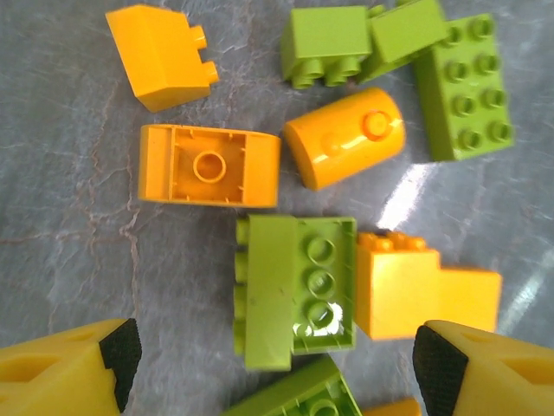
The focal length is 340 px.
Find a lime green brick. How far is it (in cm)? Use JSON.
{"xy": [325, 42], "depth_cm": 13.6}
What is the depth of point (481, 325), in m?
0.17
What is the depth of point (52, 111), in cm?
15.2
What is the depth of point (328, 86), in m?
0.16
